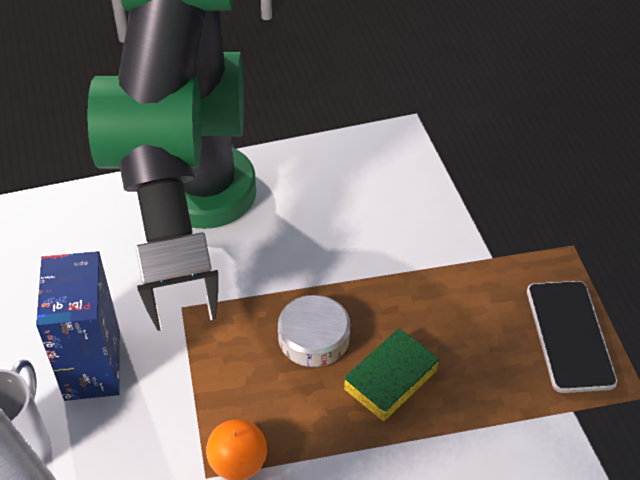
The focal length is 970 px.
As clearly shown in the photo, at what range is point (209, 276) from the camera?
1.057 meters

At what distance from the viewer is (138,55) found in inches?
39.58

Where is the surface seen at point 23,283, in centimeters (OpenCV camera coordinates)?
(-37.1, 5.4, 121.0)

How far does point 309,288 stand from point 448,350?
190 millimetres

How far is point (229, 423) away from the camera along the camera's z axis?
1.024 metres

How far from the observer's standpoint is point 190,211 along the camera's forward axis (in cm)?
124.6

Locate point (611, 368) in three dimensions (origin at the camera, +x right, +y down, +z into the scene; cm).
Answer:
(34.0, 15.0, 112.8)

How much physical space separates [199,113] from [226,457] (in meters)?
0.383

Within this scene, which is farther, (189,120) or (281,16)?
(281,16)

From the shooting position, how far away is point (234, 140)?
227.5cm

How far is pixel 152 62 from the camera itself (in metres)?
1.004

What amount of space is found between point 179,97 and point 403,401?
1.381 ft

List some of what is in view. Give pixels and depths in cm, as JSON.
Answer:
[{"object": "can", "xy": [314, 330], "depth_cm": 112.5}, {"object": "phone", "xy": [571, 337], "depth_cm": 115.5}]

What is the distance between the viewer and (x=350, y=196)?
1.311 m

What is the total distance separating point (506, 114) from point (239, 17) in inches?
30.07

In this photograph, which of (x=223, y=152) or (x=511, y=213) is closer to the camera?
(x=223, y=152)

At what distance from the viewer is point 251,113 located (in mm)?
2336

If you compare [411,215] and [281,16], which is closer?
[411,215]
